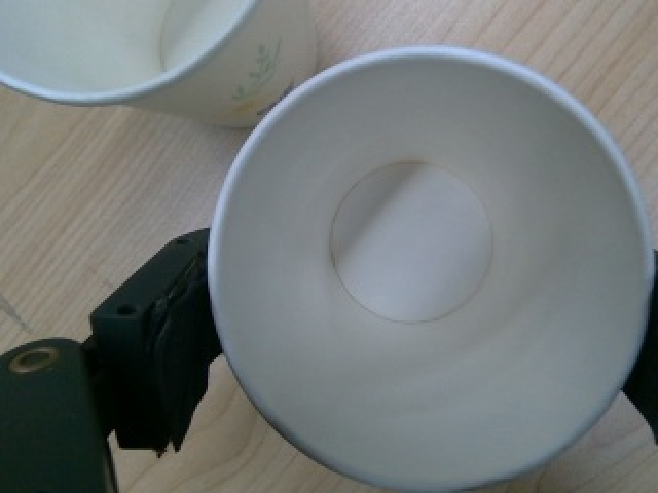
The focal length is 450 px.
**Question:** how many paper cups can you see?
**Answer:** two cups

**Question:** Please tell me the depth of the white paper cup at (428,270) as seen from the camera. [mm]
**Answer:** around 138mm

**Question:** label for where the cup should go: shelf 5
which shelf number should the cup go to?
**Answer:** shelf 5

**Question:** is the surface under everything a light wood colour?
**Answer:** yes, it's a light wood-grain surface.

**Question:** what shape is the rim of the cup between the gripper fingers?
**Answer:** the rim is round.

